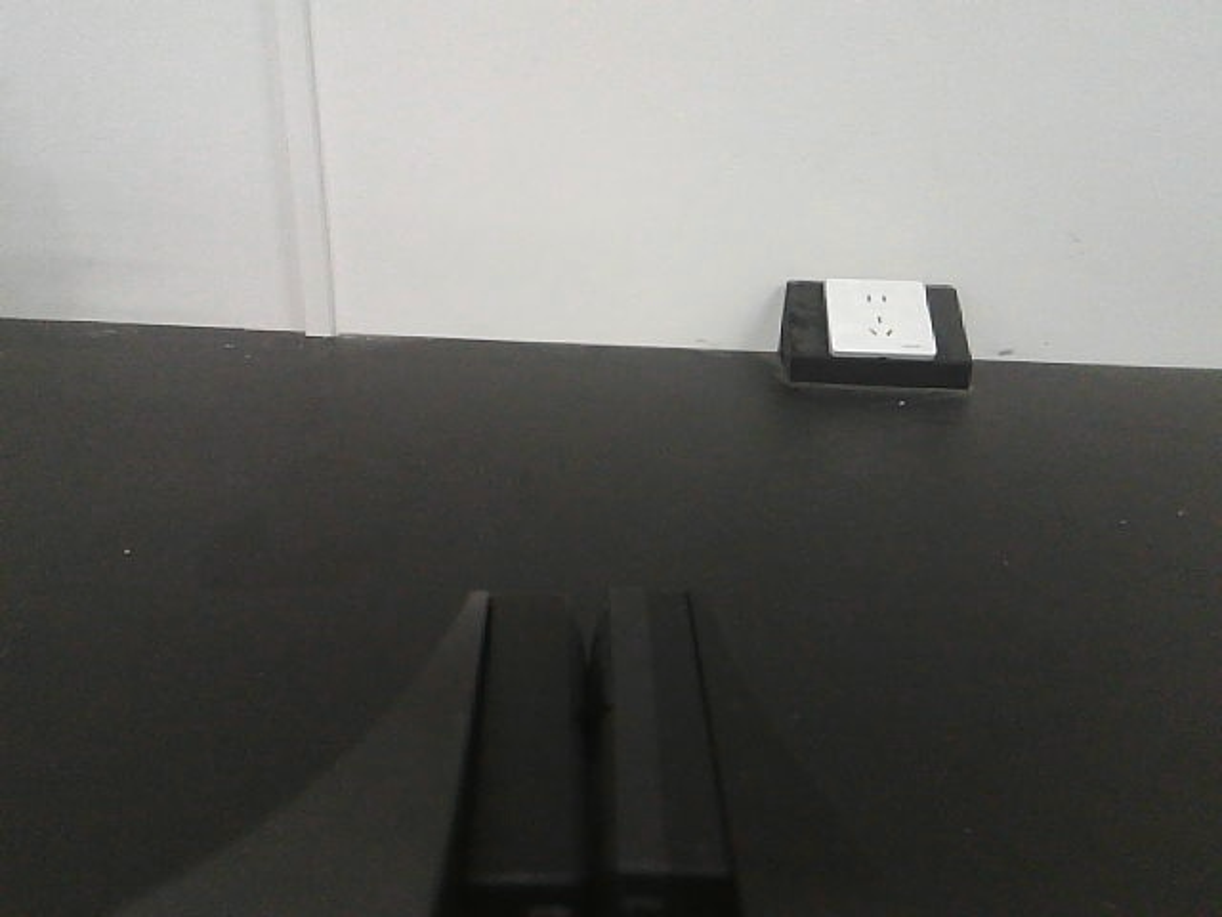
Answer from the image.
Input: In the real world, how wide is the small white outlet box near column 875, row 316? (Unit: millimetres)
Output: 84 millimetres.
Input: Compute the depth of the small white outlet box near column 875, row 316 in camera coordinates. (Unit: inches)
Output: 31.2 inches.
